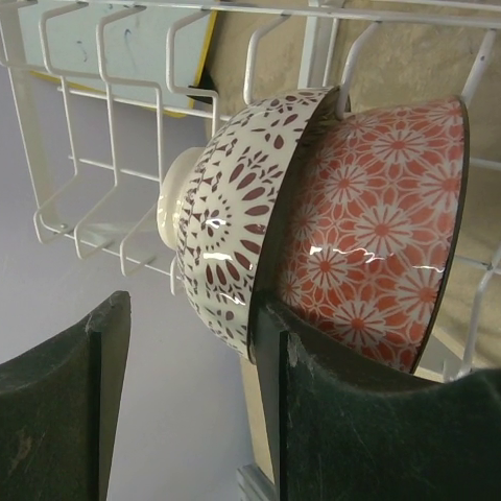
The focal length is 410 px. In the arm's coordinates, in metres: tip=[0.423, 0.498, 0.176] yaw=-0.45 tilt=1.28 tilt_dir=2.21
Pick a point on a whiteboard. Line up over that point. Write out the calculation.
Whiteboard: pixel (137, 37)
Where the gripper would land: (195, 298)
Error right in the picture ≈ -0.350 m
Error up in the picture ≈ 0.109 m
Picture right, in the arm's axes = (cos(yaw), sin(yaw)) = (cos(-0.45), sin(-0.45)) = (0.900, -0.435)
Picture up, in the arm's axes = (-sin(yaw), cos(yaw)) = (0.435, 0.900)
Move = error right × picture right + error up × picture up = -0.350 × (0.900, -0.435) + 0.109 × (0.435, 0.900) = (-0.268, 0.250) m
Target = tip + move = (0.423, 0.498) + (-0.268, 0.250) = (0.155, 0.748) m
Length of the move = √((-0.268)² + 0.250²) = 0.367 m
Lined up before the move (within 0.02 m)? 0.367 ≥ 0.02, so no
